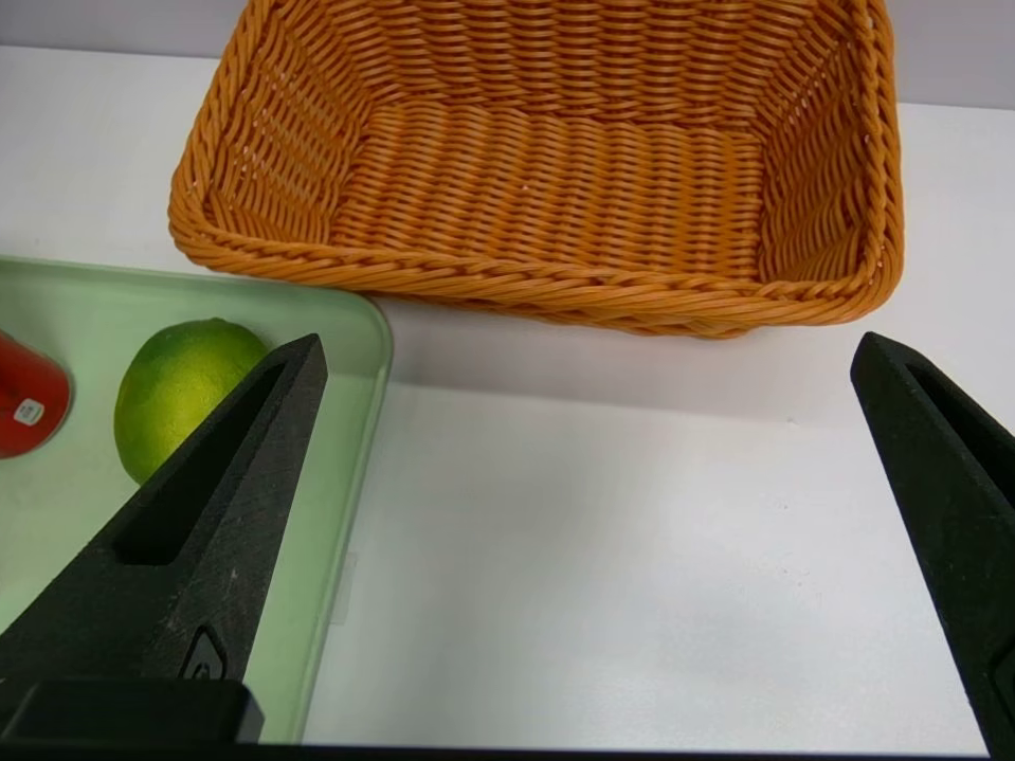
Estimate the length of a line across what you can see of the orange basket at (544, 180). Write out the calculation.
Physical span ~ 29.6 cm
Opposite edges: (176, 169), (900, 169)
Apparent span = 900 - 176 = 724 px
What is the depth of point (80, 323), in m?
0.364
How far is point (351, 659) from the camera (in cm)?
29.2
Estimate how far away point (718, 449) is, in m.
0.321
